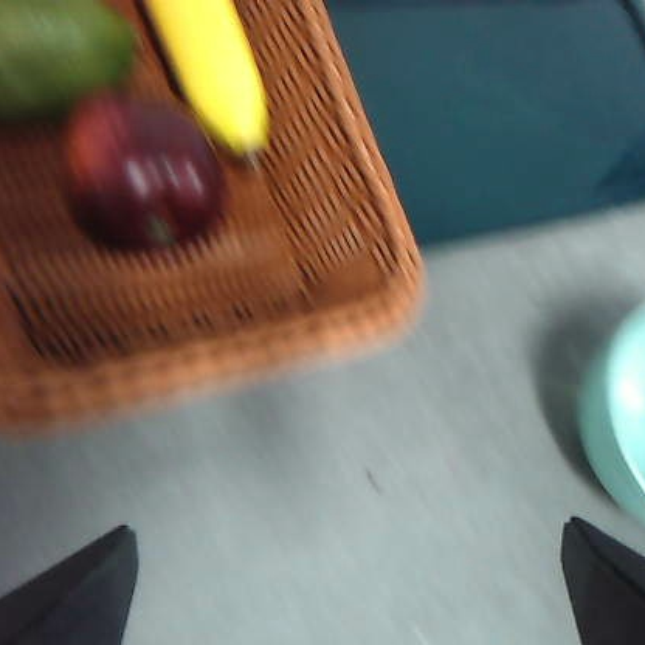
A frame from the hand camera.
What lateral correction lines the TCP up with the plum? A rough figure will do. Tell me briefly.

From here, 0.08 m left.

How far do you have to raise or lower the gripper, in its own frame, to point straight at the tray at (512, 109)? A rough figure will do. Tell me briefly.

It's 0.07 m up.

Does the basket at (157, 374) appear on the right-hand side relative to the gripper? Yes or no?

No

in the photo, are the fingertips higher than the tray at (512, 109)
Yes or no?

No.

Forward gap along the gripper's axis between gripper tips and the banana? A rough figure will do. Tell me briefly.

I'd say 0.24 m.

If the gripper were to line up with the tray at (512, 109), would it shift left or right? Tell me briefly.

Right!

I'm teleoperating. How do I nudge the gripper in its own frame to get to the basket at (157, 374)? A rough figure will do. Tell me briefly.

Go 0.07 m left, 0.02 m down and 0.14 m forward.

